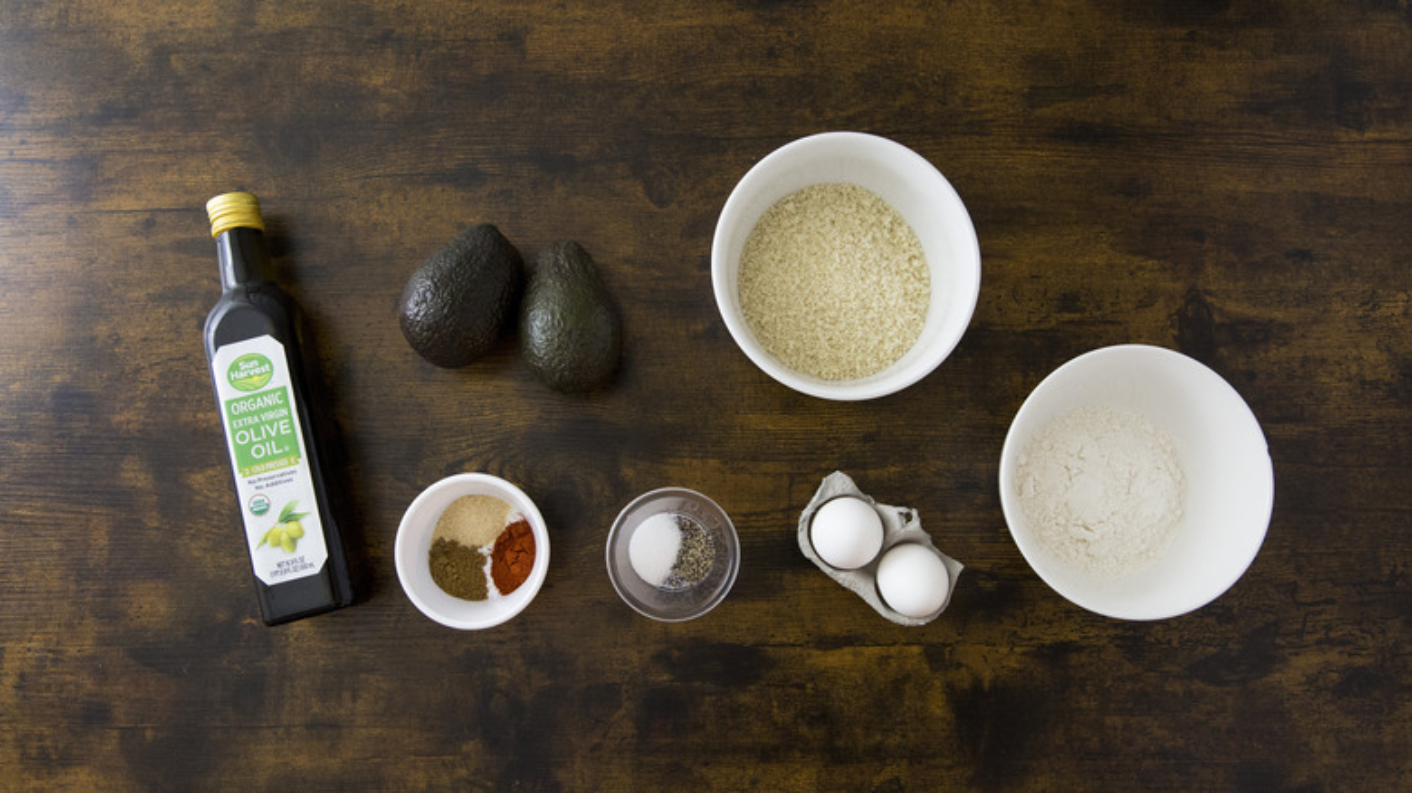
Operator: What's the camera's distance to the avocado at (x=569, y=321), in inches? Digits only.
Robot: 21.2
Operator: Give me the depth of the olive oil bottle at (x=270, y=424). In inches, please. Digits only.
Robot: 21.7
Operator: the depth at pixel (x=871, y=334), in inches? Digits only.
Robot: 21.8
